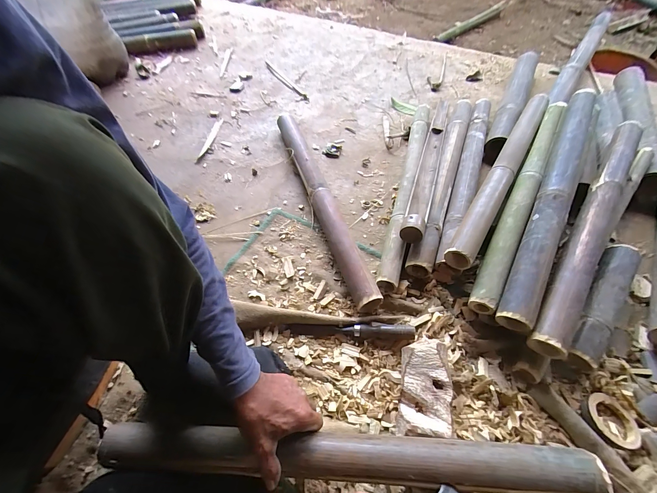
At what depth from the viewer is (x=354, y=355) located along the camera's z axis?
513mm

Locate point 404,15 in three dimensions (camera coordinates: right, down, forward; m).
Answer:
(0.438, -1.338, 1.667)

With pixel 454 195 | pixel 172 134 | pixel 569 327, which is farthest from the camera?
pixel 172 134

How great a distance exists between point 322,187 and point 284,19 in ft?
3.746

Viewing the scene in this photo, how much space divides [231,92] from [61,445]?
1.034m

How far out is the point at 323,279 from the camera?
0.597m

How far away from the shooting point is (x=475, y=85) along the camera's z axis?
3.371 ft

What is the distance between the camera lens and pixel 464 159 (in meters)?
0.739

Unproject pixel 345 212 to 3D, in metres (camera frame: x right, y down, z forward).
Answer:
(0.041, -0.085, 0.713)

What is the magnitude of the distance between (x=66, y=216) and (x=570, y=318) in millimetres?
604

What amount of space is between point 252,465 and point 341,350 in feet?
0.696

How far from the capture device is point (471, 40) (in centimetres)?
165.1

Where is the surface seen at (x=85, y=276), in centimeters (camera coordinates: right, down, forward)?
(-14.2, 1.7, 16.8)

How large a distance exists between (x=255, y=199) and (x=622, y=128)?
2.944ft

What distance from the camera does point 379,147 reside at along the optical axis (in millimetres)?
860

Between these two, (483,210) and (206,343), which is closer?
(206,343)

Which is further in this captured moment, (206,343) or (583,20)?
(583,20)

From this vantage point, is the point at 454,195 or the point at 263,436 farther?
the point at 454,195

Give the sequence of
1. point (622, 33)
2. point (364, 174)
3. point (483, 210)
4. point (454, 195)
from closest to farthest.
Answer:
1. point (483, 210)
2. point (454, 195)
3. point (364, 174)
4. point (622, 33)

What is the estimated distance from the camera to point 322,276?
60.8 centimetres

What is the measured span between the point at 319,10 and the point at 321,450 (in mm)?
2330

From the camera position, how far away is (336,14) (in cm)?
182.9

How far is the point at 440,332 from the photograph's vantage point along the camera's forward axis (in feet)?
1.741
